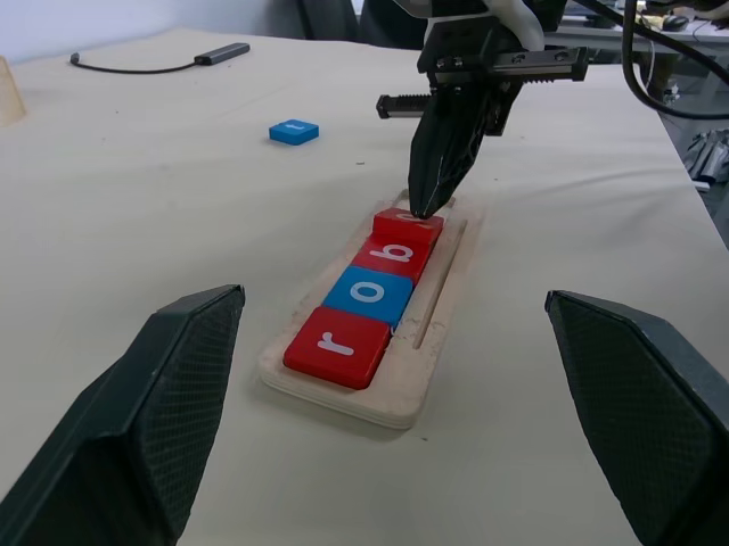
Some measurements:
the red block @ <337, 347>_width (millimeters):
34
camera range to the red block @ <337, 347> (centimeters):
17.6
